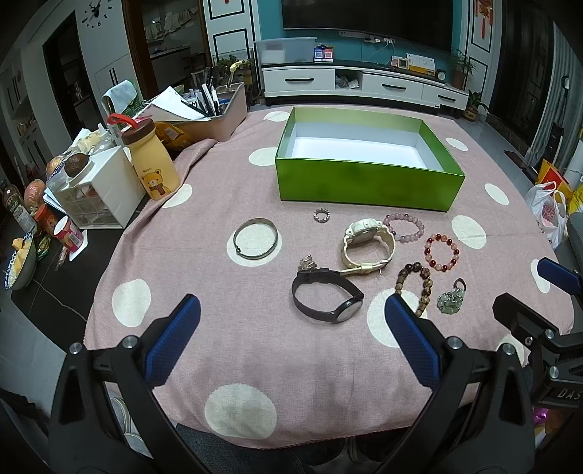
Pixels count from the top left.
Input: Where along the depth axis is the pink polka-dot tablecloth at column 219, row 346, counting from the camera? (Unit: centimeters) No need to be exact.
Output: 20
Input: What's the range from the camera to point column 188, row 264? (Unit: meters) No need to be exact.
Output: 0.27
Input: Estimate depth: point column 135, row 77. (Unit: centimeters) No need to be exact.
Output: 158
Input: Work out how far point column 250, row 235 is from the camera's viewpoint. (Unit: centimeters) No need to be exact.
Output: 29
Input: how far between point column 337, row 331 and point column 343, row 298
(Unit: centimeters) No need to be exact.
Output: 4
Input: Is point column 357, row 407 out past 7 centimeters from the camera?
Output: Yes
